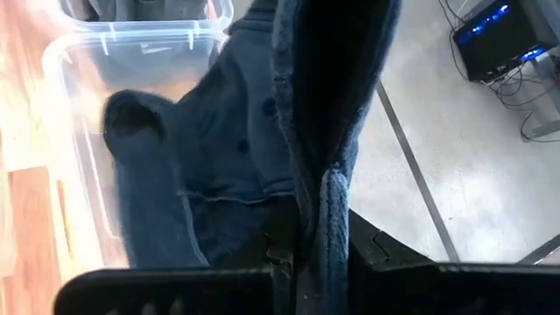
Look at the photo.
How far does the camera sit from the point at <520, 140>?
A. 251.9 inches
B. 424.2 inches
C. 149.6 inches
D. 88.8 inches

D

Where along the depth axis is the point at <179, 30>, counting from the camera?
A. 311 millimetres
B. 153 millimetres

A

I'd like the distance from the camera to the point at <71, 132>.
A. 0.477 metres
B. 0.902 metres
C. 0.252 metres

C

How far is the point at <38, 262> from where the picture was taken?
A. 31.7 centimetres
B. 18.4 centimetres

A

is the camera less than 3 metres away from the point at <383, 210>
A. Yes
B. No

A

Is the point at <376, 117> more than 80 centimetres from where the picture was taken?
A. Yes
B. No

A

